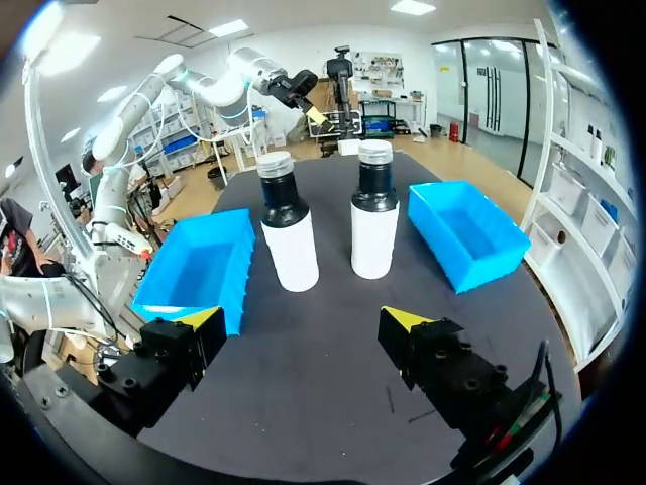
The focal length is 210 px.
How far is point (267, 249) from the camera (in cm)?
40.0
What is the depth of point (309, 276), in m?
0.307
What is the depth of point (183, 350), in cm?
6.3
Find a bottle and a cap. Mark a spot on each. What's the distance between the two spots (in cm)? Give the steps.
Bottle: at (375, 204), depth ≈ 24.2 cm
Cap: at (375, 152), depth ≈ 21.0 cm
Difference in the image plane ≈ 5.4 cm
Depth difference = 24.2 − 21.0 = 3.2 cm
Straight-line distance = √(difference in the image plane² + depth difference²) = √(5.4² + 3.2²) = 6.3 cm
